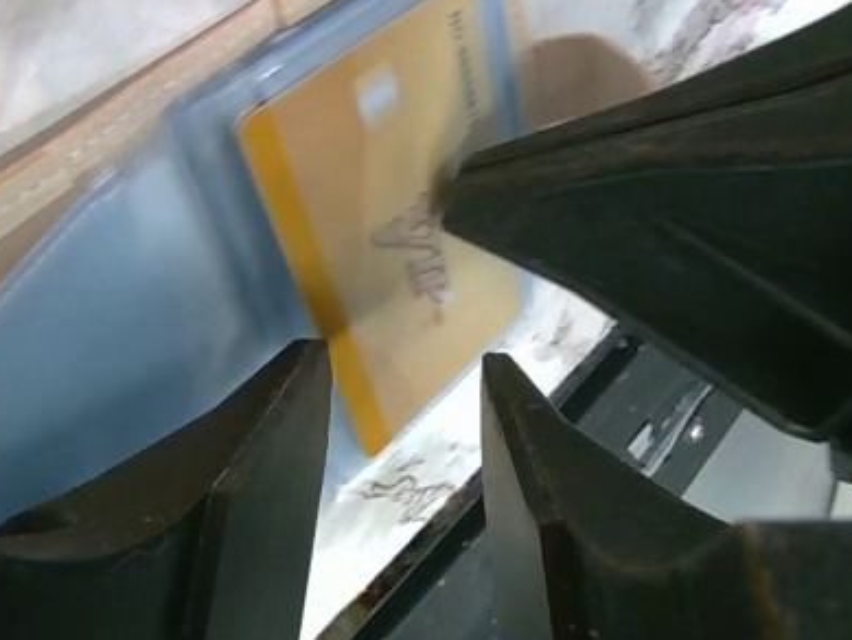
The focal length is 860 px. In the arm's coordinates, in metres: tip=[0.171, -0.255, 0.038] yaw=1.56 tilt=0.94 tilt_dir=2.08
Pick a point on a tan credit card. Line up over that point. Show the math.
Tan credit card: at (351, 147)
Where the gripper would land: (323, 339)
Error right in the image ~ 0.009 m
Error up in the image ~ 0.035 m
Image right, in the arm's axes = (cos(yaw), sin(yaw)) = (cos(1.56), sin(1.56)) = (0.011, 1.000)
Image up, in the arm's axes = (-sin(yaw), cos(yaw)) = (-1.000, 0.011)
Move = error right * image right + error up * image up = 0.009 * (0.011, 1.000) + 0.035 * (-1.000, 0.011) = (-0.035, 0.009) m
Goal = tip + move = (0.171, -0.255) + (-0.035, 0.009) = (0.136, -0.246) m
Distance to move = sqrt((-0.035)**2 + 0.009**2) = 0.036 m
Already lined up (within 0.02 m)? 0.036 >= 0.02, so no
